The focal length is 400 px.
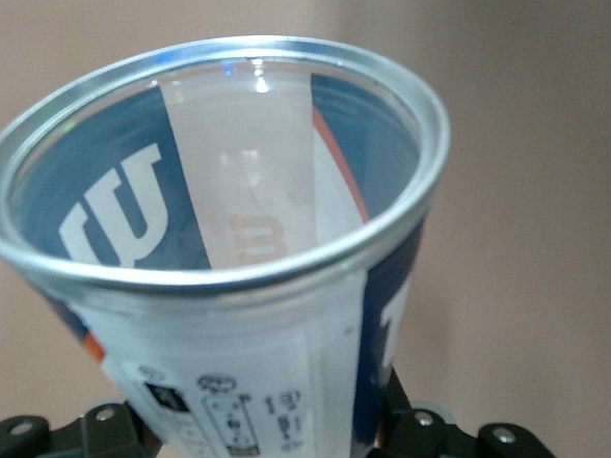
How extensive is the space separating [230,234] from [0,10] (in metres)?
0.410

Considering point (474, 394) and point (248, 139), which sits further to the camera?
point (474, 394)

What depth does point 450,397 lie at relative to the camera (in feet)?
0.942

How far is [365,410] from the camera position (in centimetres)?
10.6

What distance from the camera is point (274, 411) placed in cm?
8.5

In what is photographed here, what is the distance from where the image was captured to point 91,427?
0.342ft

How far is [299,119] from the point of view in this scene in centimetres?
14.5

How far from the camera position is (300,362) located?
0.254 ft

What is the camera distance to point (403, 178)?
11.5 centimetres

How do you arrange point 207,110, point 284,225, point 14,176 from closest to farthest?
point 14,176, point 207,110, point 284,225

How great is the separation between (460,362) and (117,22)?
411 millimetres

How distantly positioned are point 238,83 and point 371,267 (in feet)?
0.322

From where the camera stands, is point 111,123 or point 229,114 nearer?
point 111,123

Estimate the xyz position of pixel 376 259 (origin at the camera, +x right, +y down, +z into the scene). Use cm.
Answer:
(1.3, 0.5, 7.1)

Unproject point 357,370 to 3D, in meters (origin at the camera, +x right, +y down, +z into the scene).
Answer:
(0.012, 0.032, 0.089)

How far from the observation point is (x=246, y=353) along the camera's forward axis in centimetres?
7.2

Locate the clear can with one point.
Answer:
(226, 262)

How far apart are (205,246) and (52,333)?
0.278 meters
